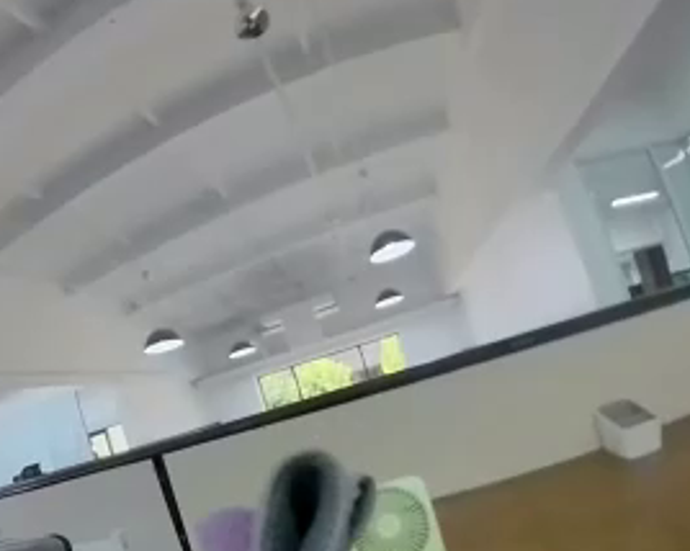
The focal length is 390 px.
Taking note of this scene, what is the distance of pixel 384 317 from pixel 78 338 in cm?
444.6

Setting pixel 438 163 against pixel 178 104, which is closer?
pixel 178 104

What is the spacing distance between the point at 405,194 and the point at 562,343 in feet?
16.869

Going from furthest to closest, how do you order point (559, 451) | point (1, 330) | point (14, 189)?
point (1, 330)
point (14, 189)
point (559, 451)

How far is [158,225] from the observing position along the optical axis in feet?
14.579

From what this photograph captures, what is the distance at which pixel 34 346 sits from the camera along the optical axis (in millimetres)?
3835

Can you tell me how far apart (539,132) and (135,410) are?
5782 mm

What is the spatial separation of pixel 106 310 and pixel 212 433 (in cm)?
541.6

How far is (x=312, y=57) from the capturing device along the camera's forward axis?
3.432 metres

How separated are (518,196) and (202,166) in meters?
3.261

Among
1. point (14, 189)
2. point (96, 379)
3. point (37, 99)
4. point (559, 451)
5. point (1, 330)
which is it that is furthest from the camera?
point (96, 379)

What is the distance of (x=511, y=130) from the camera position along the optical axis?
3560 millimetres

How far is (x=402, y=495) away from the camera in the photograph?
480 millimetres

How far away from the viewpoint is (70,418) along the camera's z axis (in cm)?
431.8

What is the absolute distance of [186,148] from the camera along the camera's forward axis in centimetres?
364.6

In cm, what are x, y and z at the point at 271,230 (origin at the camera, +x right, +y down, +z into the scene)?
(-97.9, -63.3, 534.3)

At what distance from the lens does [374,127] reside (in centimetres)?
448.1

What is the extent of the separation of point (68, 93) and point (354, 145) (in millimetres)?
2972

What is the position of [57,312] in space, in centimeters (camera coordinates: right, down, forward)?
(-378.3, 29.3, 433.9)

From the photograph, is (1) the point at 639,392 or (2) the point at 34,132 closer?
(1) the point at 639,392

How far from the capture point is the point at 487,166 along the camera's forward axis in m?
4.287

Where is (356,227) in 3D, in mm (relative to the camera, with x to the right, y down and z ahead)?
(177, -717, 6022)

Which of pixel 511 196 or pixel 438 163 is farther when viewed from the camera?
pixel 438 163
